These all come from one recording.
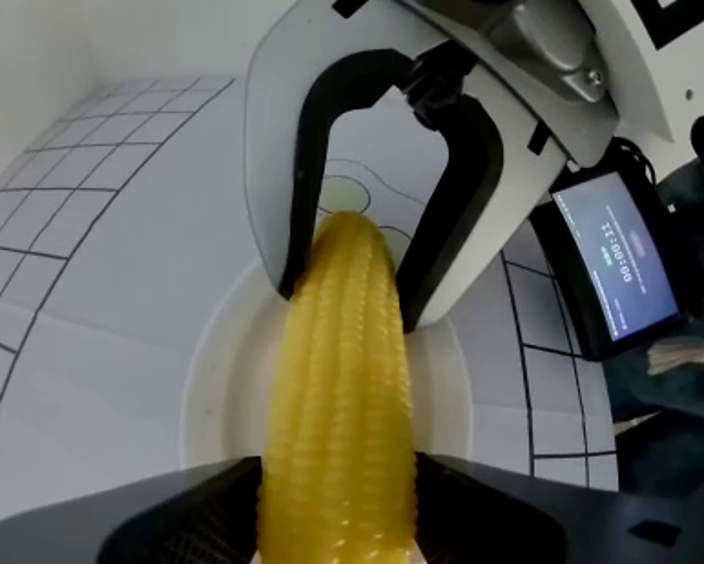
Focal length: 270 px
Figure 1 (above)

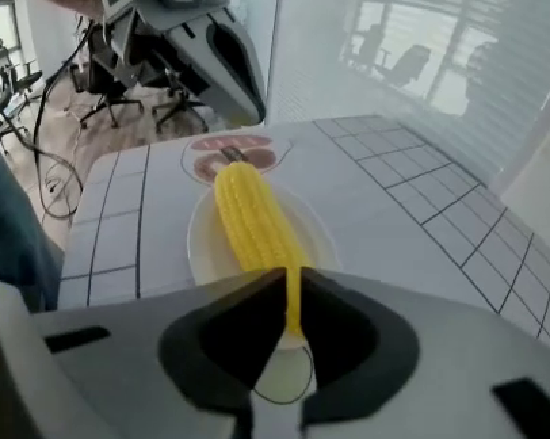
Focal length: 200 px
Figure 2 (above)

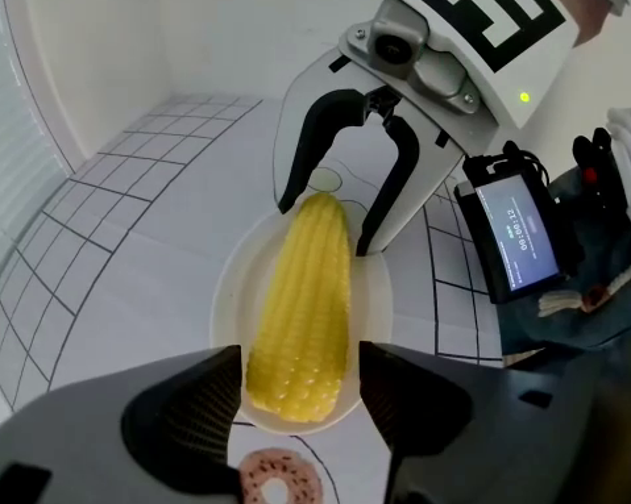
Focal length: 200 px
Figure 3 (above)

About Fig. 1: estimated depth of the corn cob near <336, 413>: 2.8in
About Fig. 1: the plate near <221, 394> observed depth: 3.9in
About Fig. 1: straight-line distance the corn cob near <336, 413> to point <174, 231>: 6.0in
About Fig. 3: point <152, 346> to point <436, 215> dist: 12.0in
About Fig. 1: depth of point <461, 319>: 6.1in
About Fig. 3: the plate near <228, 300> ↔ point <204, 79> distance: 18.7in
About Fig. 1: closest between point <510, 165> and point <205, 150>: point <510, 165>
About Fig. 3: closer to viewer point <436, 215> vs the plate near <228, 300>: the plate near <228, 300>
